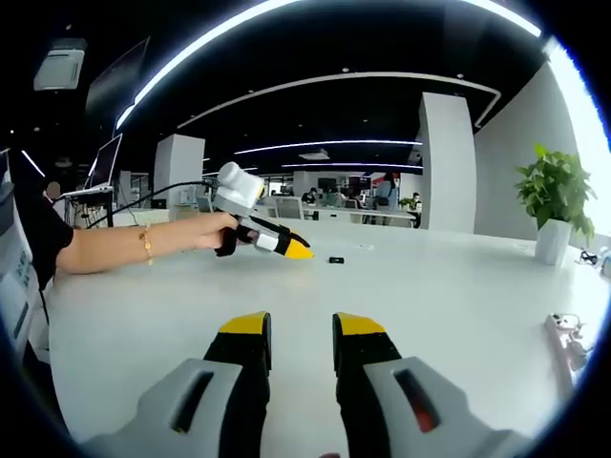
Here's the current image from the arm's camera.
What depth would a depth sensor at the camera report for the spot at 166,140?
3.89 m
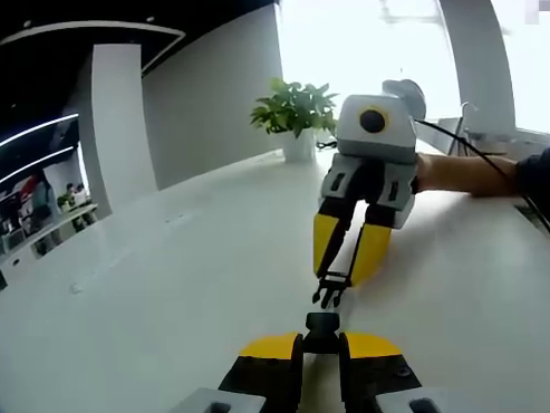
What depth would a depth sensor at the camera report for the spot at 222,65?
2.31 m
